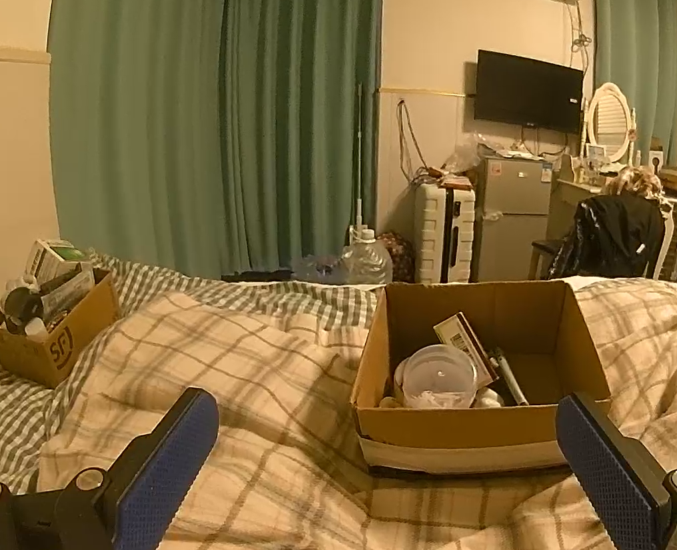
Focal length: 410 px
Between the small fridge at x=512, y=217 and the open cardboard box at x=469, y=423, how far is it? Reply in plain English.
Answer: Around 198.0 centimeters.
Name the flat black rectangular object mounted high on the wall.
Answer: It is a television.
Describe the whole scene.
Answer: A gripper with blue pads is held over a bed covered in plaid and checked bedding, where two open cardboard boxes hold assorted items. Behind the bed are green curtains, a light-coloured suitcase and a small fridge, with a television on the wall. On the right, a black jacket hangs over a chair near a table with an oval mirror.
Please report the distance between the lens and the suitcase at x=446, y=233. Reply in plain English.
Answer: The suitcase at x=446, y=233 sits about 204.6 centimeters away.
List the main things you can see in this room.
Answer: There is a bed with plaid bedding, two cardboard boxes, green curtains, a suitcase, a small fridge, a television, a mirror, a black jacket and a large clear plastic bottle.
